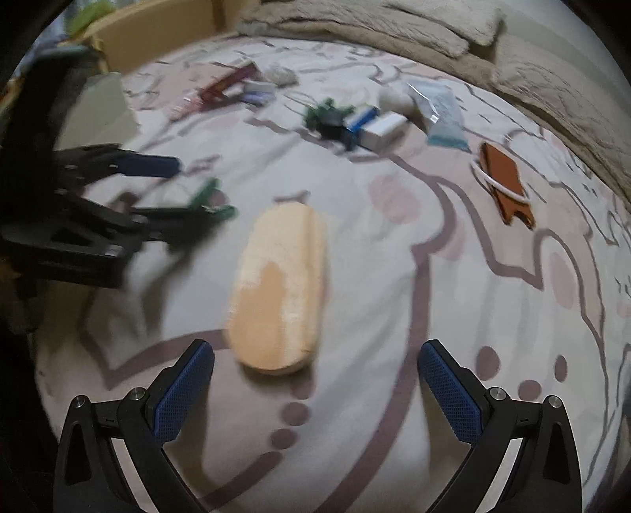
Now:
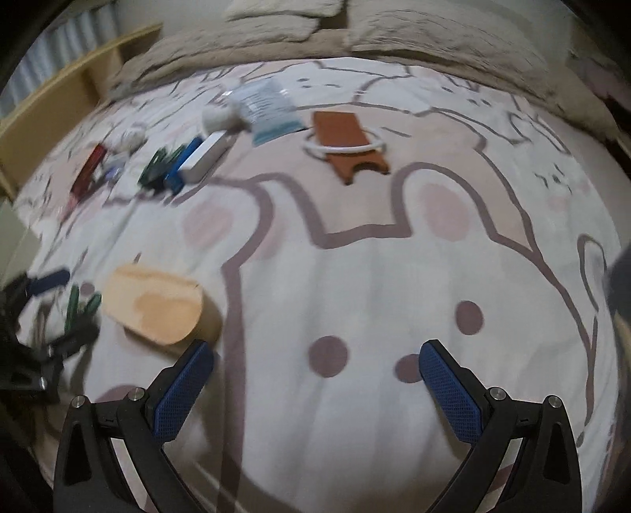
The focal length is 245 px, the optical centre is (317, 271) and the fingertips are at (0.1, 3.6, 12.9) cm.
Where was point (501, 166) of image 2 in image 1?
[597, 260]
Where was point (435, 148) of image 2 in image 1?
[561, 222]
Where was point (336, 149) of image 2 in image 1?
[502, 188]
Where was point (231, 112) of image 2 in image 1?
[412, 102]
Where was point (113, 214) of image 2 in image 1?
[263, 136]
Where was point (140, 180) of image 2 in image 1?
[309, 118]
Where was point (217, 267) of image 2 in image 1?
[406, 246]
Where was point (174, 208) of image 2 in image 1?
[351, 165]
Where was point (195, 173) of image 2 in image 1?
[377, 141]
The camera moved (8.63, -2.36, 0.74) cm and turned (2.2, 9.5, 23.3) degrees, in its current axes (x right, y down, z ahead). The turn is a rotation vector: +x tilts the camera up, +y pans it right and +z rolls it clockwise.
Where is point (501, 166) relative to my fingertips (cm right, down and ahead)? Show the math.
Same point in image 1: (597, 260)
Lens distortion: too large to triangulate
Depth ≈ 19.1 cm
Right of the camera ≈ 20.0 cm
Down from the camera ≈ -11.5 cm
Offset = (right, down, depth) - fingertips = (20.0, -11.5, 19.1) - (0.1, 3.6, 12.9) = (19.9, -15.1, 6.2) cm
Between the fingers? no
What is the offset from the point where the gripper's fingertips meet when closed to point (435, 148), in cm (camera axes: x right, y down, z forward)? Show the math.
Same point in image 1: (561, 222)
Lens distortion: too large to triangulate
Depth ≈ 20.7 cm
Right of the camera ≈ 12.2 cm
Down from the camera ≈ -12.7 cm
Offset = (right, down, depth) - fingertips = (12.2, -12.7, 20.7) - (0.1, 3.6, 12.9) = (12.1, -16.3, 7.8) cm
Between the fingers? no
